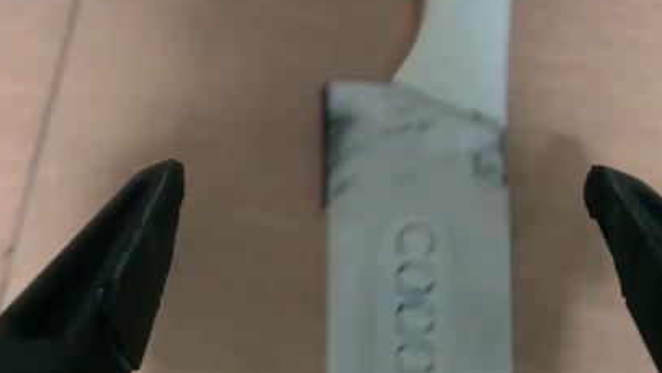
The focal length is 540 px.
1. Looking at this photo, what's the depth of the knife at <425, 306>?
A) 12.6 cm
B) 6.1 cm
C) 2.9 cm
A)
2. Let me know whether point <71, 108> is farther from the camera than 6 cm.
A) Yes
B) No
A)
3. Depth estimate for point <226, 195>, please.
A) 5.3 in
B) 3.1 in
A)
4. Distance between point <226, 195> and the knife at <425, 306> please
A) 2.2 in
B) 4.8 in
A)
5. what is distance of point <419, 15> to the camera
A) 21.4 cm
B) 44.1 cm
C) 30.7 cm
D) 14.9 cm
D)
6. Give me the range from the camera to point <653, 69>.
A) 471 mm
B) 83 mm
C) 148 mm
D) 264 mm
C)
